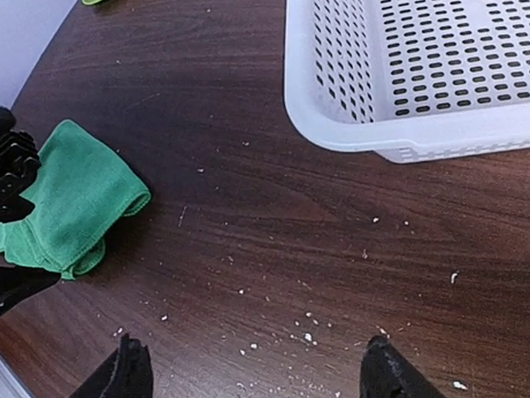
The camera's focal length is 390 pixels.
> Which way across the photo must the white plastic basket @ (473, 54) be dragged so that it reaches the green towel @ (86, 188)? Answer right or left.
Left.
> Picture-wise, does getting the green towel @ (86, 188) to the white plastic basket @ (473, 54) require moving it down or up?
Up.
